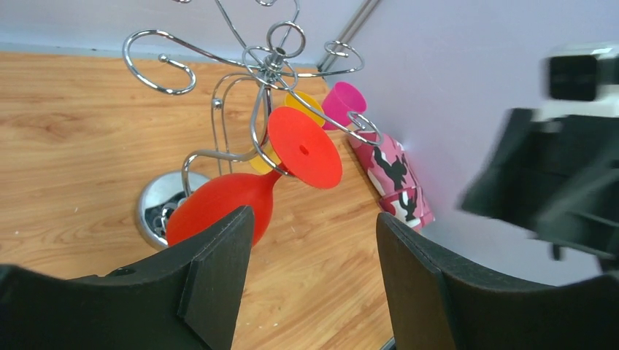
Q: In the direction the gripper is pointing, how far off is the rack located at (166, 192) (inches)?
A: 8.3 inches.
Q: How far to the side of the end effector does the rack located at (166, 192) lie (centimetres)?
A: Left by 23.5 centimetres.
